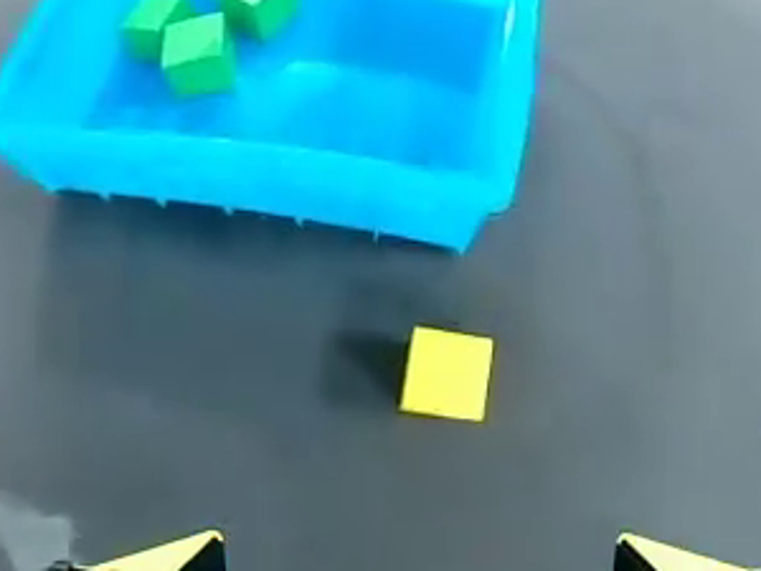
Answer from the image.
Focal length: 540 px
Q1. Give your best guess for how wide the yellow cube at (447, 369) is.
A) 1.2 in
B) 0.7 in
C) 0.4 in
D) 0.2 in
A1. A)

